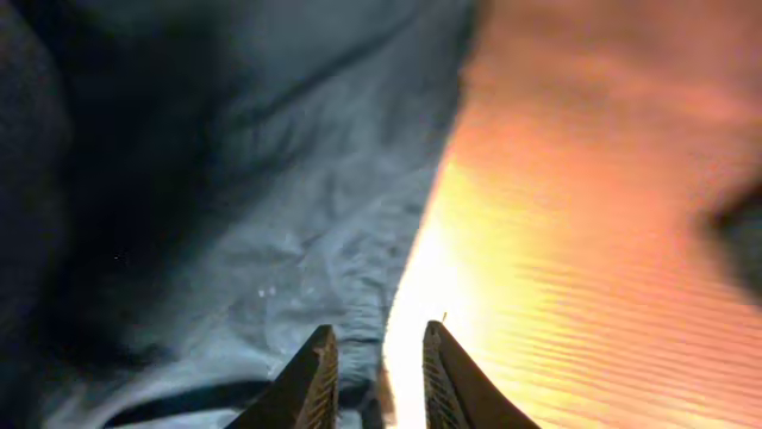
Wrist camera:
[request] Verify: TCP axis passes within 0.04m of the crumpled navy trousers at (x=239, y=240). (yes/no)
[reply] No
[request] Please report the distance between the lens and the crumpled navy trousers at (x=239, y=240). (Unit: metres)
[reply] 0.203
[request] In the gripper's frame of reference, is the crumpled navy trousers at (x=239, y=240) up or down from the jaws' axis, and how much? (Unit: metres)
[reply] down 0.026
